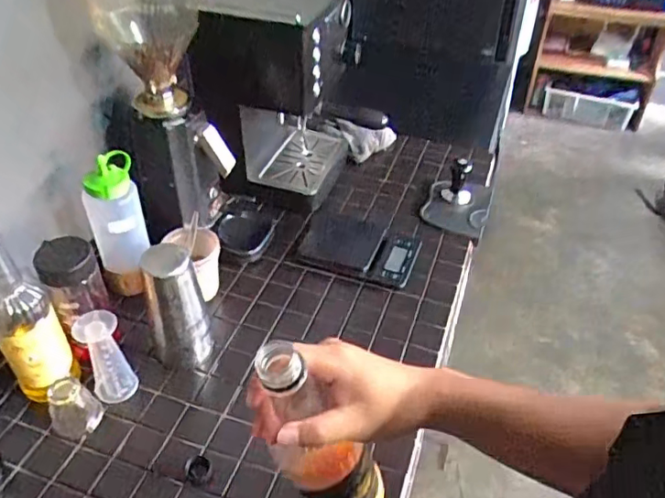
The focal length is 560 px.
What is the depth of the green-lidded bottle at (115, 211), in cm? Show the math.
Endpoints: (100, 153), (127, 273)
Actual size ≈ 18.2 cm
Size in pixels = √((127 - 100)² + (273 - 153)²) = 123 px
Distance = focal length · actual size / size in pixels = 560 · 18.2 / 123 = 82.9 cm
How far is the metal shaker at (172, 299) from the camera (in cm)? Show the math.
Endpoints: (159, 243), (192, 369)
Actual size ≈ 17.5 cm
Size in pixels = √((192 - 159)² + (369 - 243)²) = 130 px
Distance = focal length · actual size / size in pixels = 560 · 17.5 / 130 = 75.4 cm
